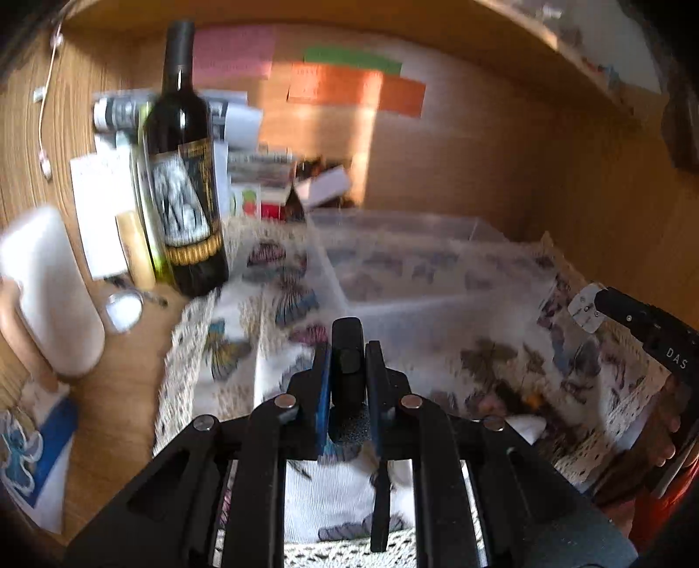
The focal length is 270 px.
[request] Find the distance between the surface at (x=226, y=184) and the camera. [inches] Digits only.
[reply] 10.2
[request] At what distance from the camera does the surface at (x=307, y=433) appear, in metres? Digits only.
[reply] 0.065
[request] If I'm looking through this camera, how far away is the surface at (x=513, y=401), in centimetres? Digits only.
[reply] 19.9
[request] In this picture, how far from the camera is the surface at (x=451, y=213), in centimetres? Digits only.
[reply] 47.8
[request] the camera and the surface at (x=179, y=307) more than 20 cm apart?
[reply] Yes.
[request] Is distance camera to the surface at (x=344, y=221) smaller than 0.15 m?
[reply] No.
